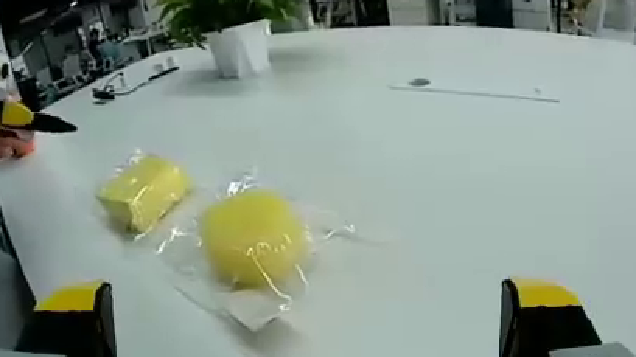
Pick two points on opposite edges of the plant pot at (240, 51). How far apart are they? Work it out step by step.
Real span ≈ 13.6 cm
Opposite edges: (215, 58), (268, 45)
Span in pixels = √((268 − 215)² + (58 − 45)²) = 55 px
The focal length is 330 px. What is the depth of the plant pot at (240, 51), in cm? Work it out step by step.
Depth = focal length × real span / span in pixels = 330 × 13.6 / 55 = 81.6 cm
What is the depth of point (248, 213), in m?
0.246
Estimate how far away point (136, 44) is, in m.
5.251
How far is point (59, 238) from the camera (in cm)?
31.8
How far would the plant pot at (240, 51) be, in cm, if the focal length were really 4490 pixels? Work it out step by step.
Depth = focal length × real span / span in pixels = 4490 × 13.6 / 55 = 1110.3 cm
